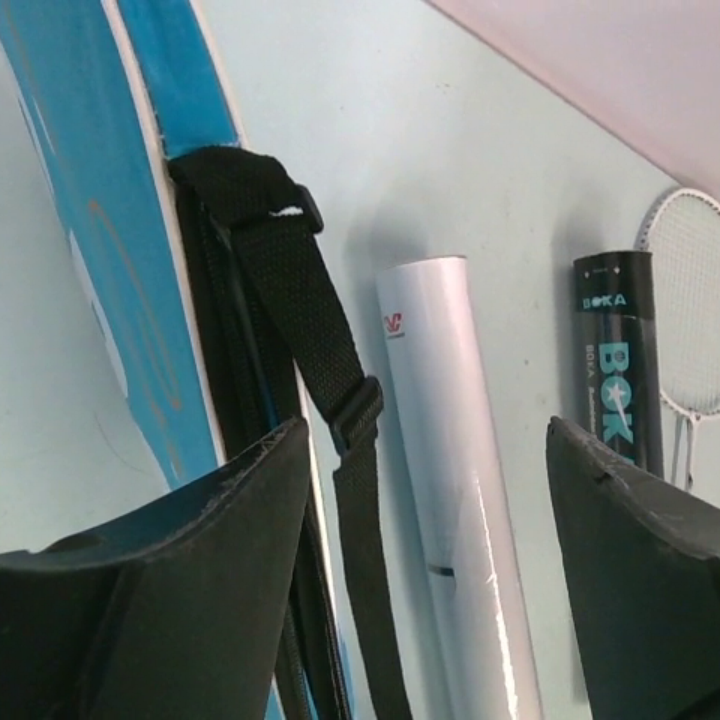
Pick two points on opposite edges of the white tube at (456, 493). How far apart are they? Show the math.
Real span ≈ 6.1 cm
Edge pixels: (415, 501), (503, 486)
Span in the image = √((503 - 415)² + (501 - 486)²) = 89 px
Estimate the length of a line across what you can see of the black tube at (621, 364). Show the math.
Real span ≈ 6.0 cm
Edge pixels: (580, 367), (655, 362)
Span in the image = √((655 - 580)² + (367 - 362)²) = 75 px
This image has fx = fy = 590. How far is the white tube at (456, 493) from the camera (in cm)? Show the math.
Distance from the camera = focal length × real span / span in the image = 590 × 6.1 / 89 = 40.4 cm
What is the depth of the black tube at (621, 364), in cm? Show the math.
Distance from the camera = focal length × real span / span in the image = 590 × 6.0 / 75 = 47.2 cm
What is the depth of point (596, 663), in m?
0.102
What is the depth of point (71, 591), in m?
0.050
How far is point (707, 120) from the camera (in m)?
0.532
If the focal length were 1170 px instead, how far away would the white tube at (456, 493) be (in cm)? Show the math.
Distance from the camera = focal length × real span / span in the image = 1170 × 6.1 / 89 = 80.2 cm
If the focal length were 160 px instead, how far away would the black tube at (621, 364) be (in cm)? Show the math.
Distance from the camera = focal length × real span / span in the image = 160 × 6.0 / 75 = 12.8 cm
